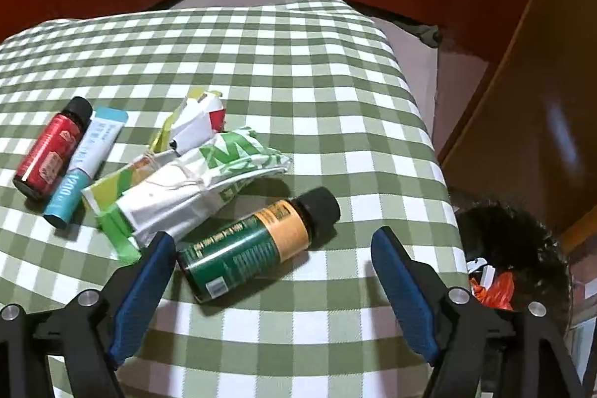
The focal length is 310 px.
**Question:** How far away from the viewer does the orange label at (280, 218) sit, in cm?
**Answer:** 12.1 centimeters.

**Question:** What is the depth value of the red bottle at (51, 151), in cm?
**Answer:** 13.9 centimeters.

